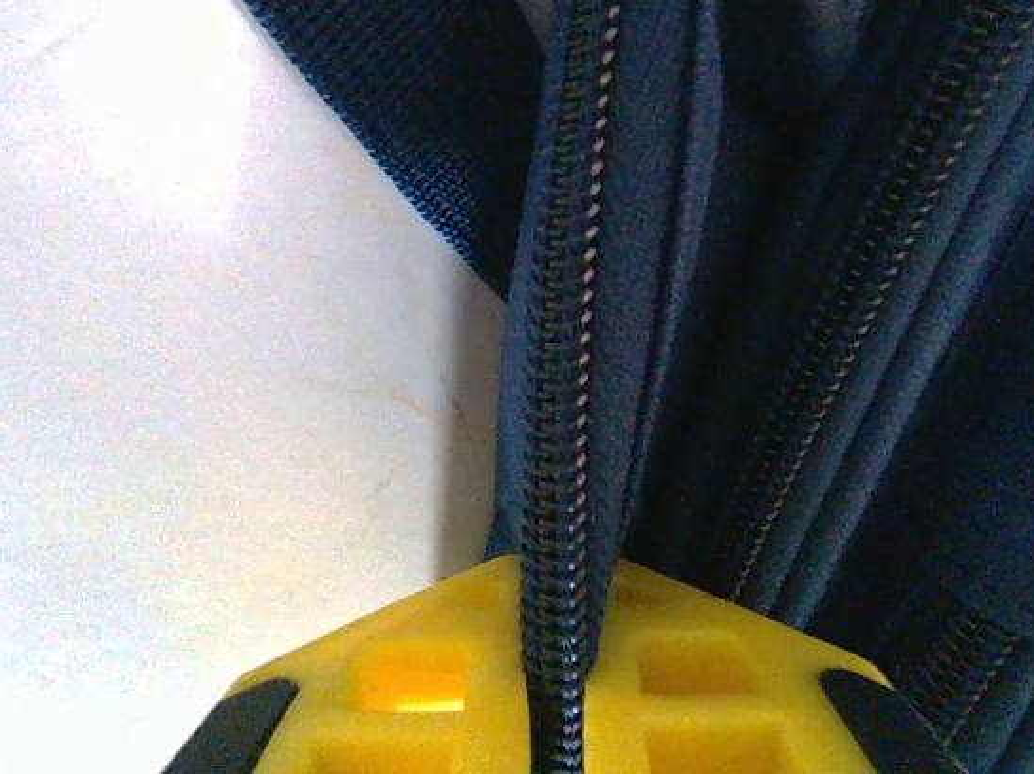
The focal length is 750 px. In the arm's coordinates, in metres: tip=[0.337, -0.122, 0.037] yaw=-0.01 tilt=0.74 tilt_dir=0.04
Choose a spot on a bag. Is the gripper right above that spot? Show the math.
Bag: at (803, 209)
Going straight down, the gripper lands at: (464, 520)
Error right in the picture ~ 0.029 m
Error up in the picture ~ 0.046 m
Picture right, in the arm's axes = (cos(yaw), sin(yaw)) = (cos(-0.01), sin(-0.01)) = (1.000, -0.010)
Picture up, in the arm's axes = (-sin(yaw), cos(yaw)) = (0.010, 1.000)
Move = error right * picture right + error up * picture up = 0.029 * (1.000, -0.010) + 0.046 * (0.010, 1.000) = (0.029, 0.046) m
Target = tip + move = (0.337, -0.122) + (0.029, 0.046) = (0.366, -0.076) m
Distance to move = sqrt(0.029**2 + 0.046**2) = 0.054 m
Lined up (within 0.02 m)? 0.054 >= 0.02, so no
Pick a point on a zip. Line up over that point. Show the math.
Zip: at (558, 632)
Going straight down, the gripper lands at: (464, 520)
Error right in the picture ~ -0.015 m (measured in the arm's xy plane; from this camera angle, the point appears right of the landing spot)
Error up in the picture ~ 0.017 m (measured in the arm's xy plane; from this camera angle, the point appears below the landing spot)
Picture right, in the arm's axes = (cos(yaw), sin(yaw)) = (cos(-0.01), sin(-0.01)) = (1.000, -0.010)
Picture up, in the arm's axes = (-sin(yaw), cos(yaw)) = (0.010, 1.000)
Move = error right * picture right + error up * picture up = -0.015 * (1.000, -0.010) + 0.017 * (0.010, 1.000) = (-0.015, 0.017) m
Target = tip + move = (0.337, -0.122) + (-0.015, 0.017) = (0.322, -0.105) m
Distance to move = sqrt((-0.015)**2 + 0.017**2) = 0.023 m
Lined up before moving (within 0.02 m)? 0.023 >= 0.02, so no
